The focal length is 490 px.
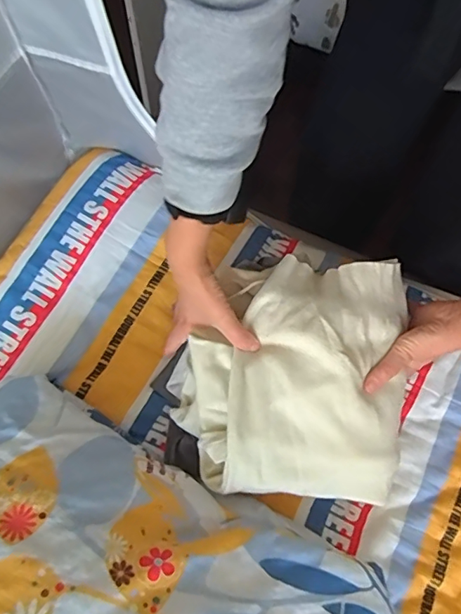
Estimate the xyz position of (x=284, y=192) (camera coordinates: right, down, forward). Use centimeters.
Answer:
(10.3, -21.9, 94.3)

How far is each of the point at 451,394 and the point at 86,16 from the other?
651 mm

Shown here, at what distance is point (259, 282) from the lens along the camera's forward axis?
0.583 metres

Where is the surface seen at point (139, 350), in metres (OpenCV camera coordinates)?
(-0.125, 0.060, 0.677)

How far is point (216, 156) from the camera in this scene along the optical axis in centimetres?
41.0

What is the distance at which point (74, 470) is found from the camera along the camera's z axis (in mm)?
506

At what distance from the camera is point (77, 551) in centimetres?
44.6

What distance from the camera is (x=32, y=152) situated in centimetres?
71.6

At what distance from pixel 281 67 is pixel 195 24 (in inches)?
3.35

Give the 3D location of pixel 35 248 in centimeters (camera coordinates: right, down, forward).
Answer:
(-27.7, -8.3, 70.1)

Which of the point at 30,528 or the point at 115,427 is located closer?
the point at 30,528

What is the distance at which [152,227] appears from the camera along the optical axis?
0.721m

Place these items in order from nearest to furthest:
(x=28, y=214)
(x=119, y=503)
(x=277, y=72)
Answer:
(x=277, y=72)
(x=119, y=503)
(x=28, y=214)

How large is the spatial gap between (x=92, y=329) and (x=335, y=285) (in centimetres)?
33.8

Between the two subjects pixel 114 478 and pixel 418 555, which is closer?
pixel 114 478

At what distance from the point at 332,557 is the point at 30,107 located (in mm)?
680

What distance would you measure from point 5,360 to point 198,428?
0.950 feet

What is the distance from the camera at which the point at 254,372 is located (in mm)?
543

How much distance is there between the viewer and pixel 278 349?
54.7 cm

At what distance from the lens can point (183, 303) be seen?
54.9 centimetres

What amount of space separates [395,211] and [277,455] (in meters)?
0.557

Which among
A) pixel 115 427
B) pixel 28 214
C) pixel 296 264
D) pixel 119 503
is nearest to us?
pixel 119 503

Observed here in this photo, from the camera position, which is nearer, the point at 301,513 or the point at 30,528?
the point at 30,528
